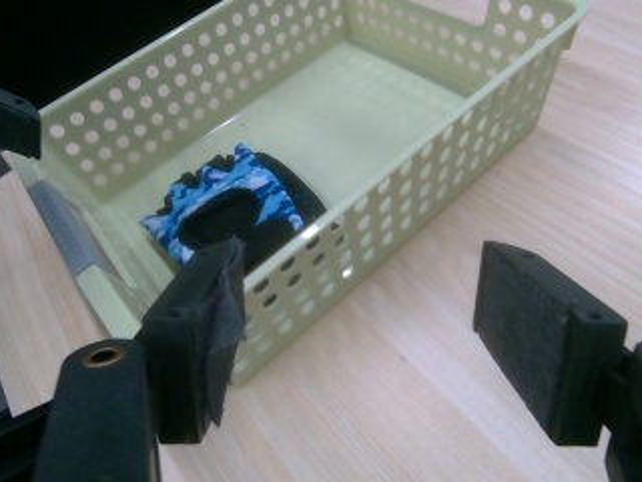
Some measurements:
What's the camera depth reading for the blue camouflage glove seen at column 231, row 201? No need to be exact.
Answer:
around 278 mm
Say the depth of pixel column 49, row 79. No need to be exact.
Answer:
around 744 mm
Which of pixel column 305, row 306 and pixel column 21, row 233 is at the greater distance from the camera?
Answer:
pixel column 21, row 233
